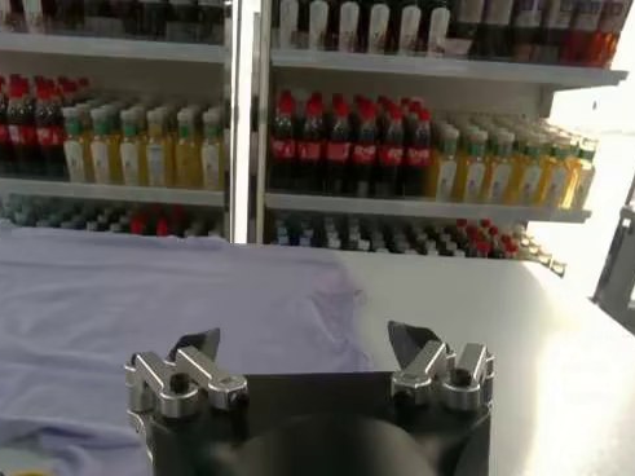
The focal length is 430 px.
Let me know the depth of the point at x=98, y=352. (Unit: centimetres) Tell me briefly.
=> Maybe 38.1 centimeters.
Guess how far the point at x=370, y=195 is from the lens. (Unit: centimetres) Tell me briefly.
=> Around 118.3 centimeters.
Which one is deeper in the image, the point at x=239, y=136 or the point at x=476, y=248? Tell me briefly.
=> Looks like the point at x=476, y=248.
Could you estimate how far the point at x=538, y=192 is from the camera? (Unit: centimetres) Tell me briefly.
=> Approximately 119.4 centimeters.
So how far is the point at x=594, y=173 from the point at x=98, y=352? (Unit: centimetres) Tell me briefly.
=> 126.0 centimeters
what is distance of the point at x=295, y=48 to the camera
(Unit: centimetres) Tell me briefly.
=> 107.2 centimeters, roughly.
